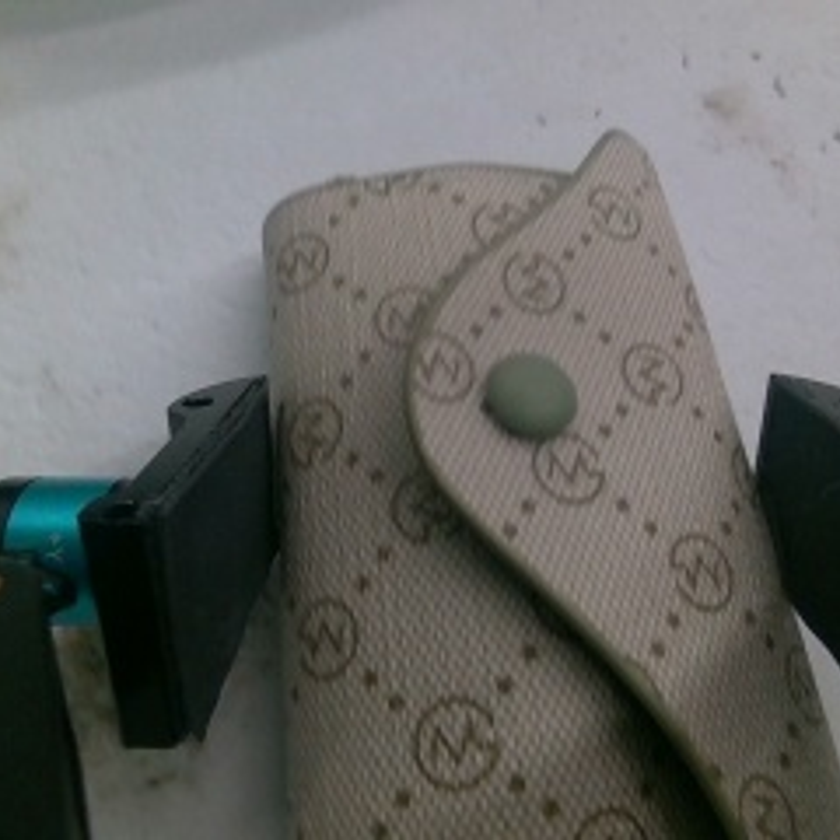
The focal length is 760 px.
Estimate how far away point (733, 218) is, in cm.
14.4
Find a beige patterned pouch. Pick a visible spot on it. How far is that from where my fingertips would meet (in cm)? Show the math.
Where the fingertips would meet: at (513, 470), depth: about 11.4 cm
Beige patterned pouch: at (547, 677), depth: about 7.6 cm
Forward = object depth - fingertip depth = 7.6 - 11.4 = -3.8 cm
Right of the fingertips: about 0.0 cm
Down from the fingertips: about 1.8 cm
Straight-line distance = sqrt(forward^2 + right^2 + down^2) = sqrt((-3.8)^2 + 0.0^2 + 1.8^2) = 4.2 cm
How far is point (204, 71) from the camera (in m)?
0.141
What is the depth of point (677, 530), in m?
0.083
